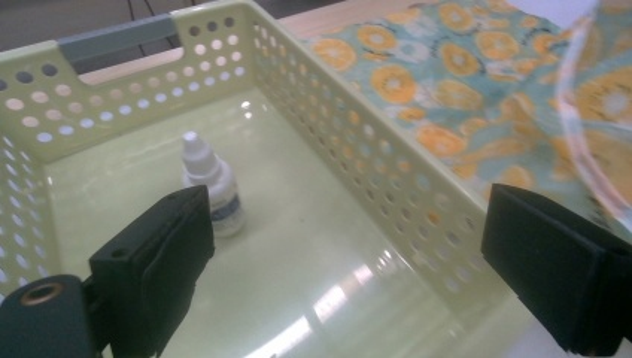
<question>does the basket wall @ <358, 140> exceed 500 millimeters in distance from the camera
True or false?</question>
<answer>False</answer>
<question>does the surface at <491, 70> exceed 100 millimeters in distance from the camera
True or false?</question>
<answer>True</answer>
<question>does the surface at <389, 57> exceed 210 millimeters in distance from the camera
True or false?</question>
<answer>True</answer>
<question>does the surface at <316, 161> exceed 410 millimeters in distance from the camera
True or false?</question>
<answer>False</answer>
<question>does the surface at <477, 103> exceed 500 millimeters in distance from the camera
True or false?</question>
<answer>False</answer>
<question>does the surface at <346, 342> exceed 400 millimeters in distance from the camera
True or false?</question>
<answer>False</answer>
